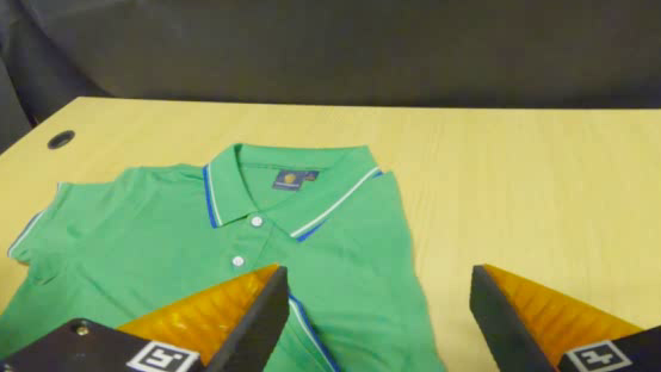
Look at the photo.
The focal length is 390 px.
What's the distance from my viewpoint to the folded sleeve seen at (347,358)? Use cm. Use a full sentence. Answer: The folded sleeve seen at (347,358) is at a depth of 21.7 cm.
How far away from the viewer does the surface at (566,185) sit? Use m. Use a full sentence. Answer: The estimated depth of the surface at (566,185) from the camera is 0.286 m.
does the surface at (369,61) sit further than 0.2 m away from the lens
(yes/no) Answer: Yes
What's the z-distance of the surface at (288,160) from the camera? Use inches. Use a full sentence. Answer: From the viewpoint of this photo, the surface at (288,160) is 15.0 in away.
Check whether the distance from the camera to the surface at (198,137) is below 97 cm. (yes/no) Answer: Yes
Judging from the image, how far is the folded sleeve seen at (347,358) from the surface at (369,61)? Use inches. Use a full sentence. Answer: As the crow flies, the folded sleeve seen at (347,358) to the surface at (369,61) is 13.4 in.
